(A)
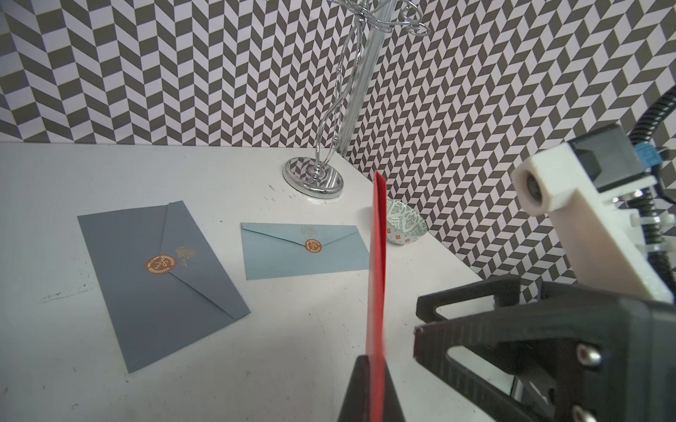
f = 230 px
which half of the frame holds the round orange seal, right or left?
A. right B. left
B
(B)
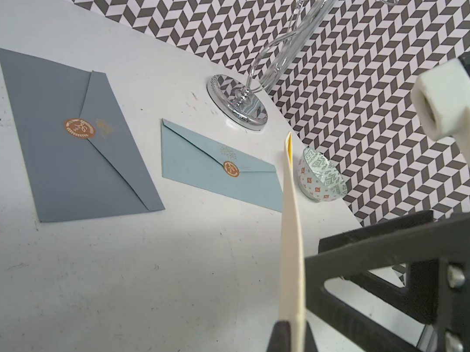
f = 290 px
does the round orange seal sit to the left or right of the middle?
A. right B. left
B
